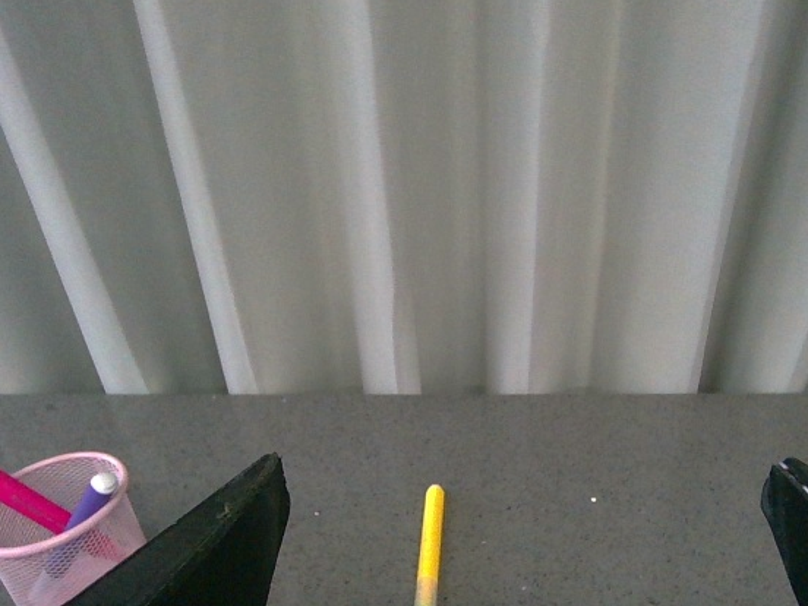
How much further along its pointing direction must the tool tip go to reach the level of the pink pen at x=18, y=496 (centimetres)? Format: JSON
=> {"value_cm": 19.7}
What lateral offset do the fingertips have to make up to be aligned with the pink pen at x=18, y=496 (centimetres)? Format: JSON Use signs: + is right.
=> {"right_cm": -30.0}
